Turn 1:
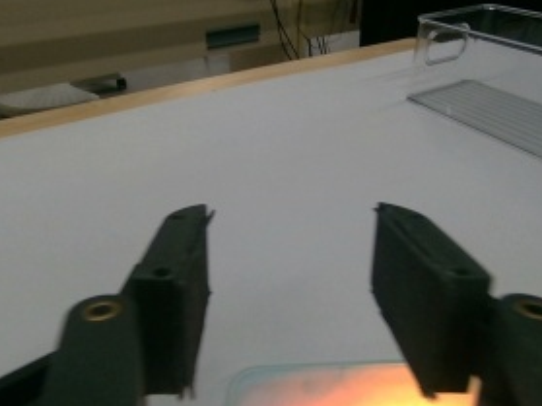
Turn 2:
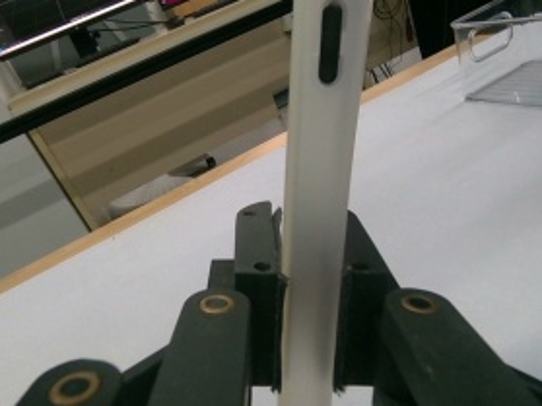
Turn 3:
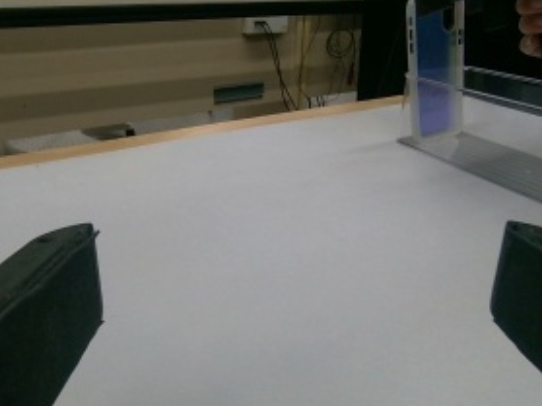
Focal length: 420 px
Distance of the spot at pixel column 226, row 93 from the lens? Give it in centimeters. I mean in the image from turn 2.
About 150.5 centimeters
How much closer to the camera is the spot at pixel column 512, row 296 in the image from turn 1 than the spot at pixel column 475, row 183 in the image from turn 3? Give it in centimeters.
30.9 centimeters
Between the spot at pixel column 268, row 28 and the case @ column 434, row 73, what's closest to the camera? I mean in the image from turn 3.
The case @ column 434, row 73
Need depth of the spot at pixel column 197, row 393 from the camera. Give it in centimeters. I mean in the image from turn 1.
About 16.4 centimeters
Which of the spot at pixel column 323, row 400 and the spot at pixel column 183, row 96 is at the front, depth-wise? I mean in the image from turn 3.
The spot at pixel column 323, row 400
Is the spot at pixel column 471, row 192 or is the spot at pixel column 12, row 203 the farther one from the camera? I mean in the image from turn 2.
The spot at pixel column 12, row 203
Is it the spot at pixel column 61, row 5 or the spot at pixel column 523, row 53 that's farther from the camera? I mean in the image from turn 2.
The spot at pixel column 61, row 5
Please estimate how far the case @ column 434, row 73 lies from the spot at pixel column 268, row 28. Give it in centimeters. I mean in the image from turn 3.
About 121.8 centimeters
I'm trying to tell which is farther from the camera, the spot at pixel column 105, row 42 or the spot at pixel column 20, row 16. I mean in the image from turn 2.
The spot at pixel column 105, row 42
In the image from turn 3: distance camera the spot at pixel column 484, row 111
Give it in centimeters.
About 38.7 centimeters
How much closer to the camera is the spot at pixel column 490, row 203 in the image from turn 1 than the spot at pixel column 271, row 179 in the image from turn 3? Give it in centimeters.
10.8 centimeters
